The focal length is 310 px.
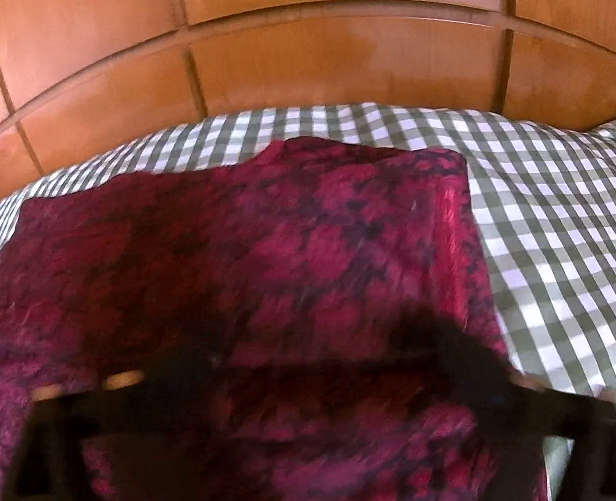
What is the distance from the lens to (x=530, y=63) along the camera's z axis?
283mm

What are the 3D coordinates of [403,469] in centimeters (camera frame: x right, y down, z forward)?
(3.7, 9.0, 9.7)

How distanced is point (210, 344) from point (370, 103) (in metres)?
0.332

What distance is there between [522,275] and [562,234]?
0.076 meters

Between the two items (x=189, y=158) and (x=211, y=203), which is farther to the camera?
(x=189, y=158)

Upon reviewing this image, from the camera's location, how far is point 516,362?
0.128 m

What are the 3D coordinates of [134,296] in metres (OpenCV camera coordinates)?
(-0.086, 0.023, 0.135)

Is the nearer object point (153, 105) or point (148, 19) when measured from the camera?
point (148, 19)

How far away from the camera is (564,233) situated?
0.622 ft

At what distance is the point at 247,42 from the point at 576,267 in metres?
0.417

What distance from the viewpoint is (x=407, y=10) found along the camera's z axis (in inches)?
10.62

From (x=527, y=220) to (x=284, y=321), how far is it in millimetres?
209

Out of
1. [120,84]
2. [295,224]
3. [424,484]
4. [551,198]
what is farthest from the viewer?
[120,84]

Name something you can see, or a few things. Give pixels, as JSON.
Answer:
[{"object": "checked sheet", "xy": [599, 252]}]

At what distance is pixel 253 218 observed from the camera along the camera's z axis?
0.491ft

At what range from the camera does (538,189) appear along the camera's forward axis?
226 millimetres

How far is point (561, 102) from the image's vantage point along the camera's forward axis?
310mm

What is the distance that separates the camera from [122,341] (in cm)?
12.0
